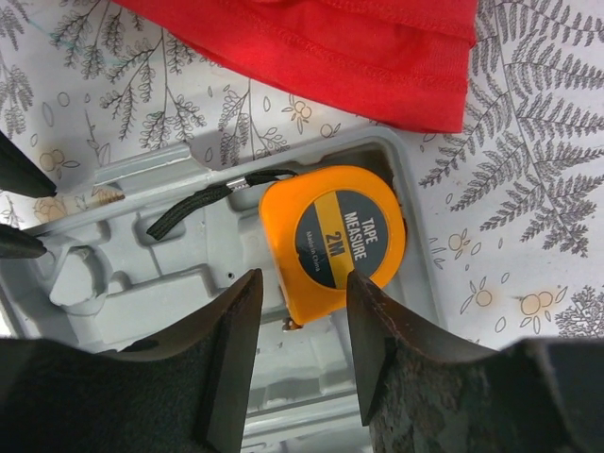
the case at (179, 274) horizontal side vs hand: left
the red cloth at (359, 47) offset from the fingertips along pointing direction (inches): 3.1
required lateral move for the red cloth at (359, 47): right
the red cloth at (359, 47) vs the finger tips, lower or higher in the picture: higher
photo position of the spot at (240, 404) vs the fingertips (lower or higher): lower
